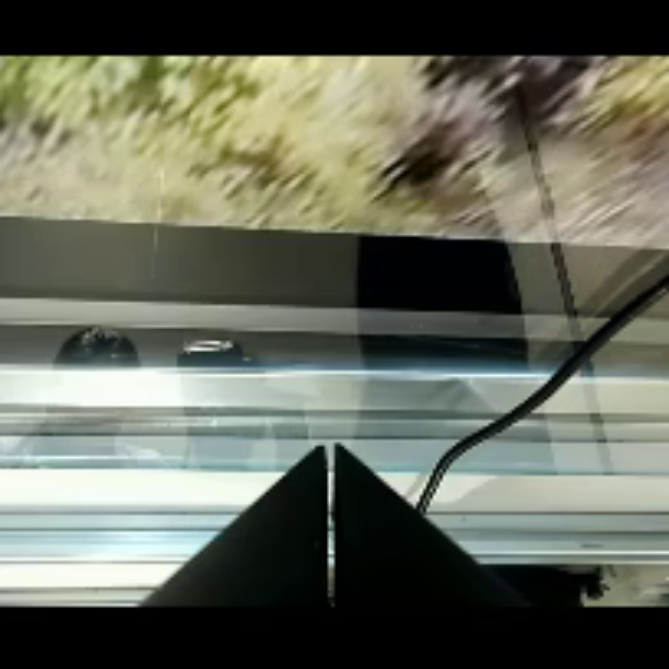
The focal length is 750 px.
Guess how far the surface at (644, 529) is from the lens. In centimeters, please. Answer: Roughly 47.5 cm.
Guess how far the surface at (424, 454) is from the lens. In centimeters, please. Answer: Roughly 43.3 cm.
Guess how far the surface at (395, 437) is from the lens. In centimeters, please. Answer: Roughly 43.8 cm.
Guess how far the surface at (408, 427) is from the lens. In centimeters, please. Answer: Roughly 43.8 cm.
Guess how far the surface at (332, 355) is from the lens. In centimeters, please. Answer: Roughly 42.0 cm.
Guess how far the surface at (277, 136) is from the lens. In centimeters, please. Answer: Roughly 24.2 cm.
